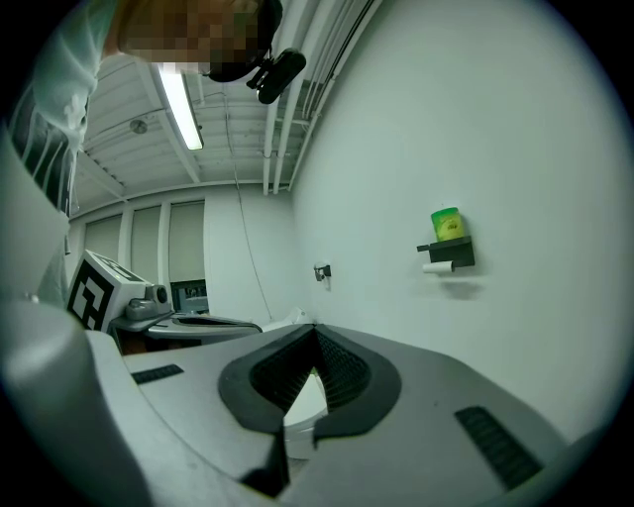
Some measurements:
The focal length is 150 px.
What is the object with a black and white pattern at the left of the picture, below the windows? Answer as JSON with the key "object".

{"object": "white box with a black and white square marker pattern"}

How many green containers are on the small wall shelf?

There is one green container on the shelf.

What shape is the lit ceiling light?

It is a long, narrow rectangle.

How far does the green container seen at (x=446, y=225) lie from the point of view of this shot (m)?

0.37 meters or so.

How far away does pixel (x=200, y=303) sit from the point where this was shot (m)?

Roughly 2.36 meters from the viewpoint.

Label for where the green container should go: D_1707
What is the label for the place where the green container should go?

D_1707

